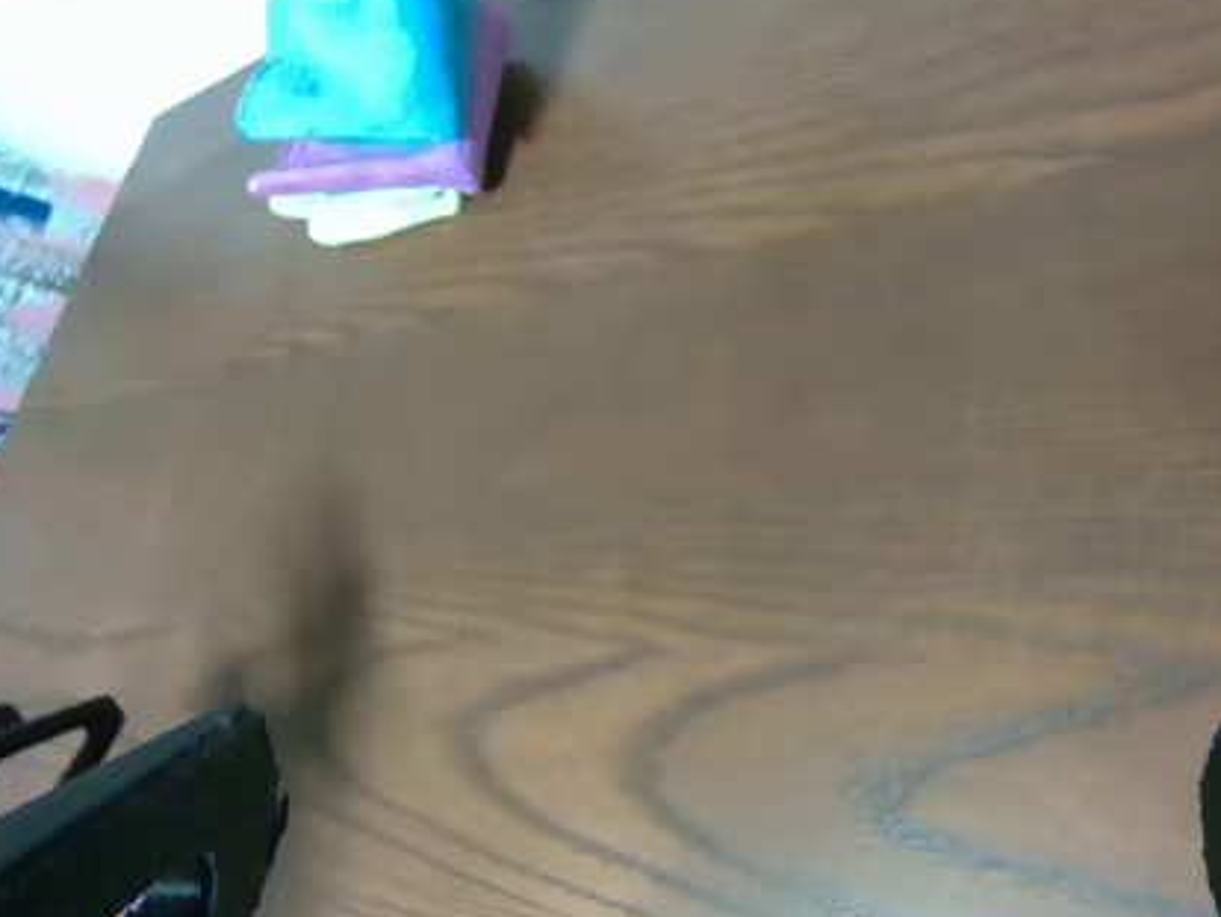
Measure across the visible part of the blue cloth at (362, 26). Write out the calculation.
True size ≈ 11.1 cm
Opposite edges: (269, 24), (472, 30)
Size in the image = √((472 − 269)² + (30 − 24)²) = 203 px
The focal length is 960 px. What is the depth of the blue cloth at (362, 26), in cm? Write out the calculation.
Distance = focal length × true size / size in the image = 960 × 11.1 / 203 = 52.5 cm
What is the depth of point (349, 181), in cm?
55.3
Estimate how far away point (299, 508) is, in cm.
54.0
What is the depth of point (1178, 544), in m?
0.275
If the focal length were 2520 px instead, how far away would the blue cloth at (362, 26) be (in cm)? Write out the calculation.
Distance = focal length × true size / size in the image = 2520 × 11.1 / 203 = 137.8 cm
